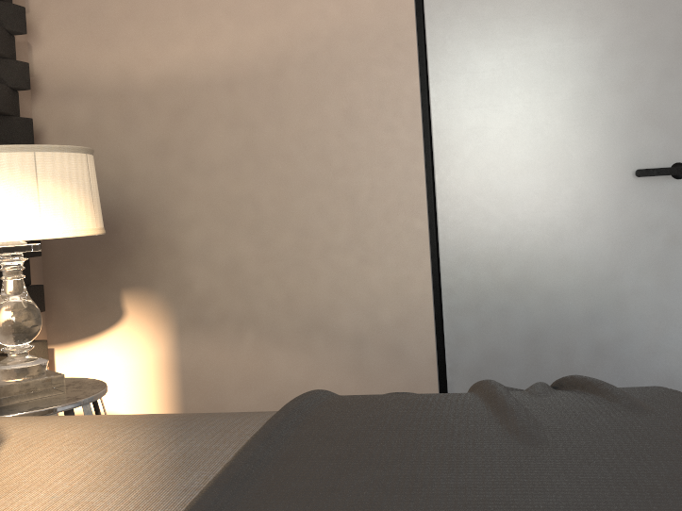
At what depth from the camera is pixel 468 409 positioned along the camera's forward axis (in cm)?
112

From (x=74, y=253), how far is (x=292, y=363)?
0.93 metres

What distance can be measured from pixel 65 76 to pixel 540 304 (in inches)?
77.3

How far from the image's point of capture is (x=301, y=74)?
301 cm

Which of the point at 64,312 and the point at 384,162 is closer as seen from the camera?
the point at 384,162

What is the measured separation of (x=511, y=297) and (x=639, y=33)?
1039 mm

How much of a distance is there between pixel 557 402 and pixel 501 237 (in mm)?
1846

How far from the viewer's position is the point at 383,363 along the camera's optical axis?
302cm

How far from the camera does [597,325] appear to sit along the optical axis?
2.92 metres

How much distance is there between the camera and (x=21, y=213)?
6.57ft

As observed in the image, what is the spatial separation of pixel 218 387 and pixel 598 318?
1.41 metres

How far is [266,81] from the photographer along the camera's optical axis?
303 cm

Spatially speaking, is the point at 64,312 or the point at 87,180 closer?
the point at 87,180

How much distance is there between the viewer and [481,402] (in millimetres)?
1173

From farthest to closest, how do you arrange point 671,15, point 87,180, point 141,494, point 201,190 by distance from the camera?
point 201,190
point 671,15
point 87,180
point 141,494

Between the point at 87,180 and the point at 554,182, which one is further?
the point at 554,182

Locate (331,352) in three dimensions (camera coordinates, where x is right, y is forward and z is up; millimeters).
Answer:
(-32, 3058, -351)

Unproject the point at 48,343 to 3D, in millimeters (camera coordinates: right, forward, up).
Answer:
(-1107, 3267, -332)

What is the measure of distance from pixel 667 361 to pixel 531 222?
0.68m

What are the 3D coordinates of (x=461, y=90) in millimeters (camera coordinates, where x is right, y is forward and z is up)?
(437, 2951, 598)

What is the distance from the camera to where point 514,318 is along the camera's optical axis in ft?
9.76

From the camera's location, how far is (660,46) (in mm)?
2808

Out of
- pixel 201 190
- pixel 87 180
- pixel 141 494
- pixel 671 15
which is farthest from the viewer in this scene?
pixel 201 190
